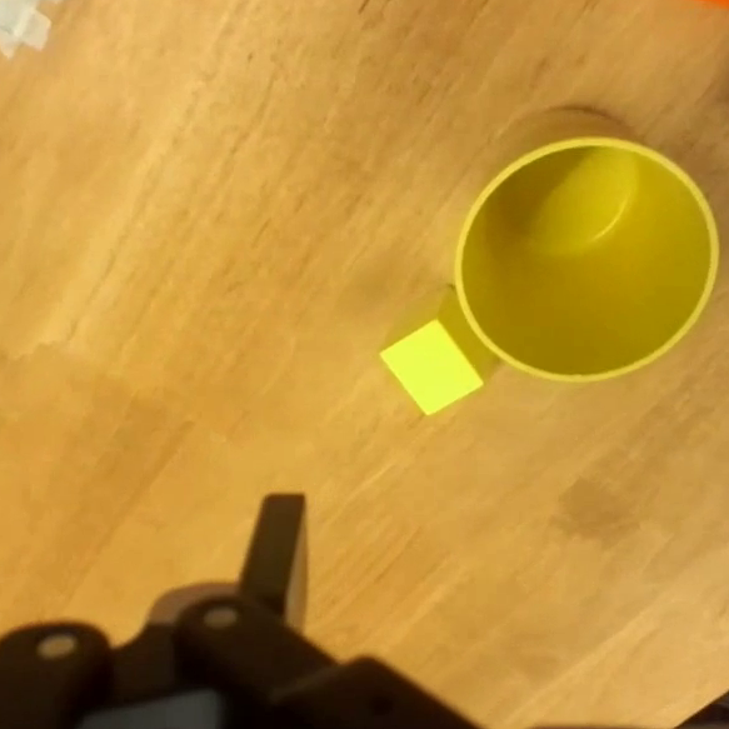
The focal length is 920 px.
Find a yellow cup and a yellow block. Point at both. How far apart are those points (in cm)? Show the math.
Yellow cup: at (588, 243), depth ≈ 34.8 cm
Yellow block: at (438, 358), depth ≈ 35.4 cm
Difference in the image plane ≈ 7.1 cm
Depth difference = 35.4 - 34.8 = 0.6 cm
Total distance = √(difference in the image plane² + depth difference²) = √(7.1² + 0.6²) = 7.1 cm
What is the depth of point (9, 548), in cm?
47.1
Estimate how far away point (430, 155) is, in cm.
34.5
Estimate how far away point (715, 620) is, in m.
0.448
